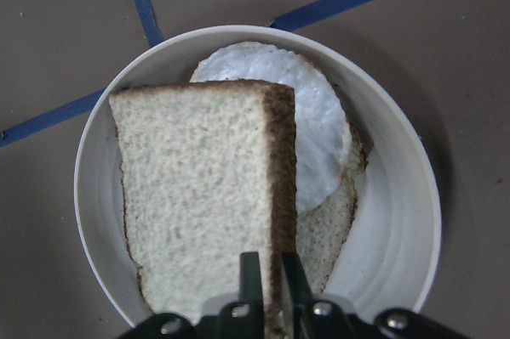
What does the arm have to do, in the gripper's frame, to bring its fingertips to the fried egg at 311,119?
A: left 0.022 m, down 0.064 m, forward 0.034 m
B: right 0.022 m, down 0.064 m, forward 0.034 m
C: left 0.022 m, up 0.064 m, forward 0.034 m
D: right 0.022 m, up 0.064 m, forward 0.034 m
D
